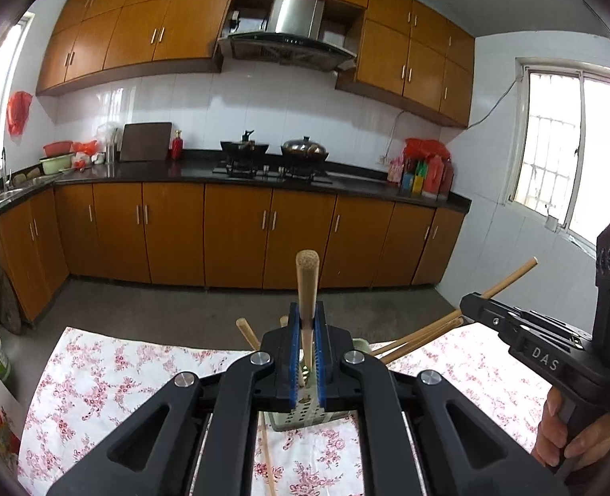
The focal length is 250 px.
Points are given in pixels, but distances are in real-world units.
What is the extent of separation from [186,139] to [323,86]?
111.1cm

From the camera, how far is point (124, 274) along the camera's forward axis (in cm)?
131.2

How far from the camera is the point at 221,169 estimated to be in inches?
54.31

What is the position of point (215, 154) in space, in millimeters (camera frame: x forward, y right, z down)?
(1639, -661, -685)

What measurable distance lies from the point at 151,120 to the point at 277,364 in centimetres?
202.5

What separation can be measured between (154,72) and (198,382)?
2004 mm

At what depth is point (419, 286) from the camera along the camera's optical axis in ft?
6.717

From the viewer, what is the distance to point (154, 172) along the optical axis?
120.5cm

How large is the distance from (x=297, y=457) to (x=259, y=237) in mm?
1250

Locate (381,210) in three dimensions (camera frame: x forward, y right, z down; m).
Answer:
(1.523, 0.490, -0.240)

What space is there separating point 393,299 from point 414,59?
1862mm

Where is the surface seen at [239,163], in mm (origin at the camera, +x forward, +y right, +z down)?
(1445, -408, -531)

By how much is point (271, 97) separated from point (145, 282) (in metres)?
1.573

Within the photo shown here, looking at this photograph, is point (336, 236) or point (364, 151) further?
point (364, 151)

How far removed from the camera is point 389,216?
1557 millimetres

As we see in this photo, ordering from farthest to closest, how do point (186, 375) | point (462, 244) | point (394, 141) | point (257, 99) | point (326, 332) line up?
point (394, 141) > point (462, 244) > point (257, 99) > point (326, 332) > point (186, 375)

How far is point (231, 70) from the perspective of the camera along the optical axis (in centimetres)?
140.3

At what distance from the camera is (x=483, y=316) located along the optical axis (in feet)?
0.474

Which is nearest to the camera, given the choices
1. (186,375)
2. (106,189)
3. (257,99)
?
(186,375)

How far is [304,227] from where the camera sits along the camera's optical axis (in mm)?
1461

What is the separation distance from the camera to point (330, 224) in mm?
1490

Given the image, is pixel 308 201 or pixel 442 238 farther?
pixel 442 238

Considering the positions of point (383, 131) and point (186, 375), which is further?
point (383, 131)
